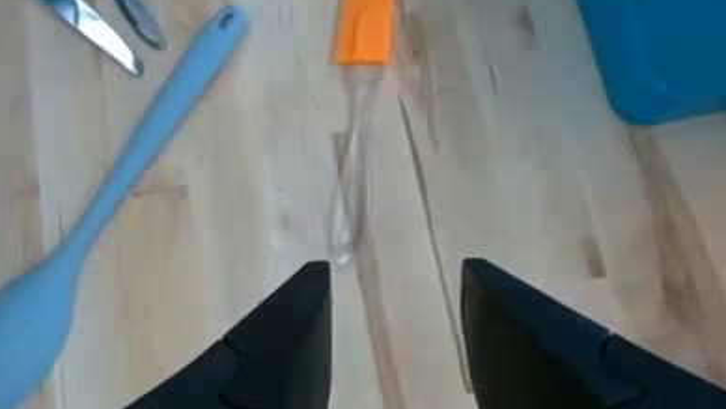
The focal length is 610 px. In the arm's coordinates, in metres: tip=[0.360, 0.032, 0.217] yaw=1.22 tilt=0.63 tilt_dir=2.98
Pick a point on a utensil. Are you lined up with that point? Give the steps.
Utensil: at (13, 335)
Where the gripper would land if it went straight down: (426, 330)
Error right in the image ≈ -0.227 m
Error up in the image ≈ -0.005 m
Image right, in the arm's axes = (cos(yaw), sin(yaw)) = (cos(1.22), sin(1.22)) = (0.344, 0.939)
Image up, in the arm's axes = (-sin(yaw), cos(yaw)) = (-0.939, 0.344)
Move = error right * image right + error up * image up = -0.227 * (0.344, 0.939) + (-0.005) * (-0.939, 0.344) = (-0.073, -0.215) m
Goal = tip + move = (0.360, 0.032) + (-0.073, -0.215) = (0.287, -0.183) m
Distance to move = sqrt((-0.073)^2 + (-0.215)^2) = 0.227 m
Lined up (within 0.02 m)? 0.227 >= 0.02, so no
